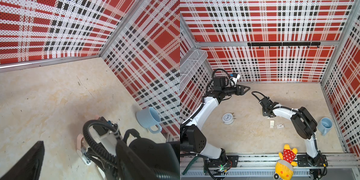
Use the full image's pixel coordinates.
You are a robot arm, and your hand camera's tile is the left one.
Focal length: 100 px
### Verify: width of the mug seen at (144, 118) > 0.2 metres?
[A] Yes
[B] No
B

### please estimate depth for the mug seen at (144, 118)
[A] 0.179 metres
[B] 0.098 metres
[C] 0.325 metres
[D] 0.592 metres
D

